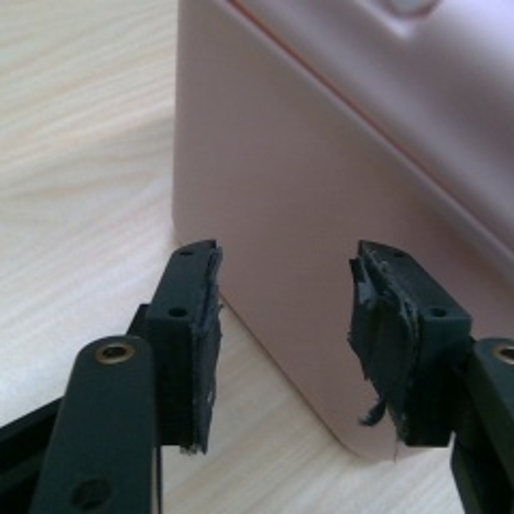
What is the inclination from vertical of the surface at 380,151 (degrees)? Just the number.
1
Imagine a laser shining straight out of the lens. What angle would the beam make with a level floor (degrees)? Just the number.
55
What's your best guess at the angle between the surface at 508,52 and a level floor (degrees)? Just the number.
42
